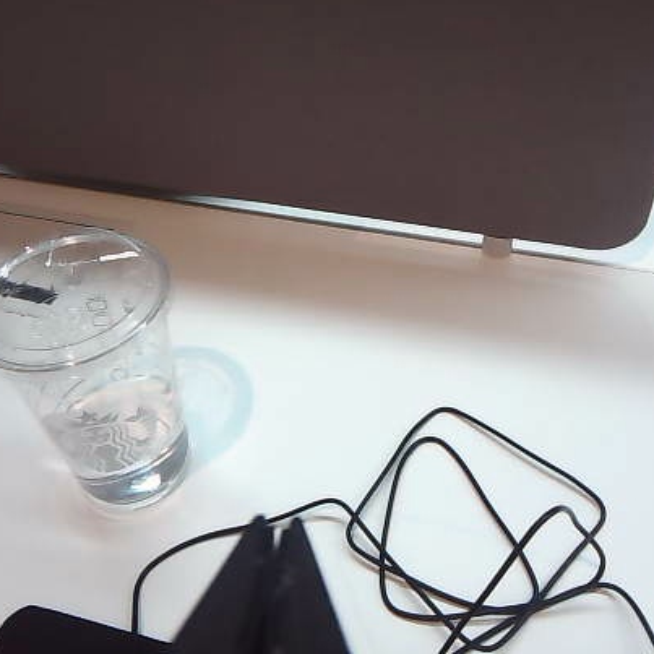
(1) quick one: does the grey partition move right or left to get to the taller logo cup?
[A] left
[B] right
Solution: A
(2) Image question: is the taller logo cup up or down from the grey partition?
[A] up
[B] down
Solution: B
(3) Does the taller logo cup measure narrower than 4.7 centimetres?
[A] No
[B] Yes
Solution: A
